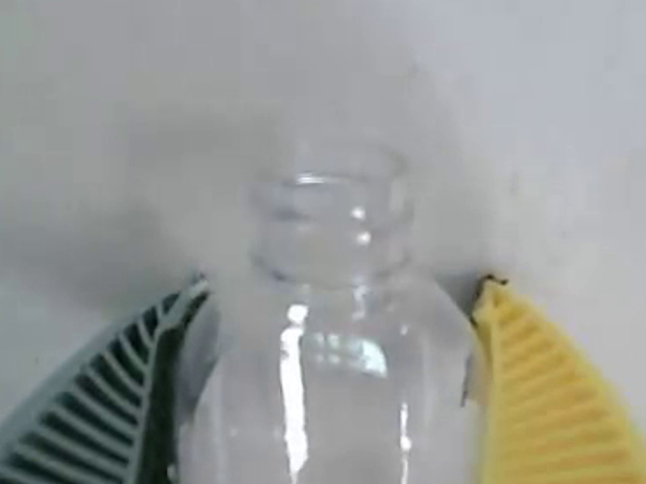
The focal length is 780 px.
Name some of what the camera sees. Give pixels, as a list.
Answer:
- clear bottle (323, 427)

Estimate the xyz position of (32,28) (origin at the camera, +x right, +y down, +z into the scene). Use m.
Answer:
(-0.046, -0.034, 0.122)

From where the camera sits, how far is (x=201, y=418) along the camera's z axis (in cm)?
13.1

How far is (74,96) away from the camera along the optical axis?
0.127 metres

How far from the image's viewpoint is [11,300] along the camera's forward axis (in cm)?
14.4

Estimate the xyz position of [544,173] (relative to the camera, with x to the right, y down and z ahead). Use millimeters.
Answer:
(38, -12, 135)

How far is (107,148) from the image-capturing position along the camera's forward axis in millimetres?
131

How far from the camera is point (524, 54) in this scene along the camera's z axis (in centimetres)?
12.6

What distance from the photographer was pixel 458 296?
0.146 metres

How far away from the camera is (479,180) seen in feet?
0.445

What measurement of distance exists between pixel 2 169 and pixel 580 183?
99mm

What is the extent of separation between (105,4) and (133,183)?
1.21 inches

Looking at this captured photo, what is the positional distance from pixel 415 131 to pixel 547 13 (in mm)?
28

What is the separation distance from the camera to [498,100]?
0.425 feet
